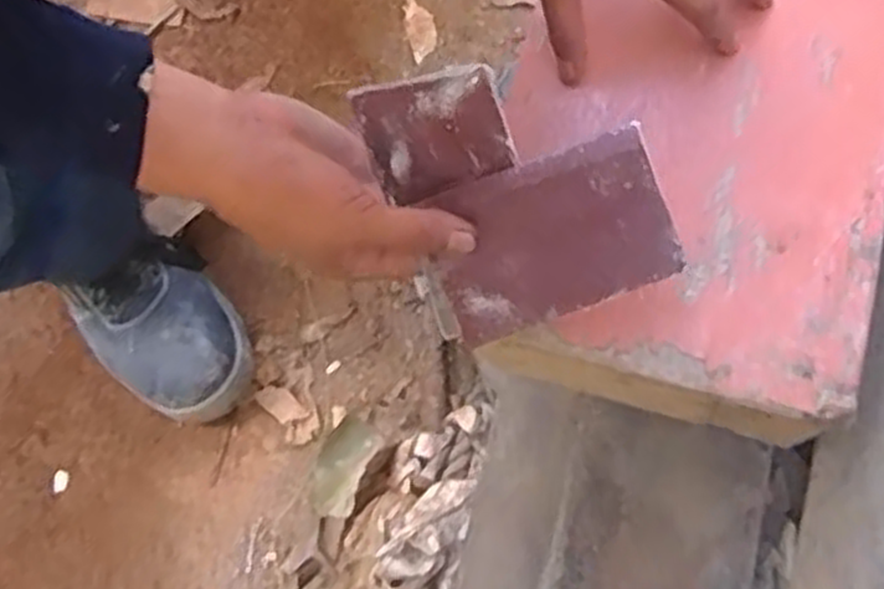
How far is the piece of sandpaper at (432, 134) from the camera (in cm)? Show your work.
Edge pixels: (369, 150), (503, 114)
True size ≈ 6.9 cm
Size in pixels = sqrt((503 - 369)^2 + (150 - 114)^2) = 139 px
Focal length ≈ 890 px
Distance from the camera = focal length * true size / size in pixels = 890 * 6.9 / 139 = 44.2 cm
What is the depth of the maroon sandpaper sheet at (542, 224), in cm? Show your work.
Edge pixels: (438, 277), (662, 196)
True size ≈ 11.6 cm
Size in pixels = sqrt((662 - 438)^2 + (277 - 196)^2) = 238 px
Distance from the camera = focal length * true size / size in pixels = 890 * 11.6 / 238 = 43.4 cm
